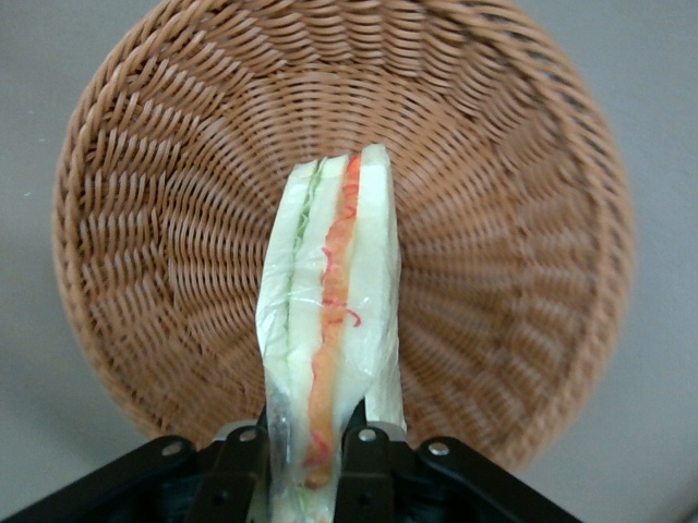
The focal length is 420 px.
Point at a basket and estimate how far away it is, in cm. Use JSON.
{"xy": [164, 218], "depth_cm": 26.1}
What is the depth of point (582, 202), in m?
0.194
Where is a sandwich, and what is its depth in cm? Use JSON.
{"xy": [333, 328], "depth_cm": 14.0}
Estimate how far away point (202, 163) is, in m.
0.247
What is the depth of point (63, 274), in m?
0.231
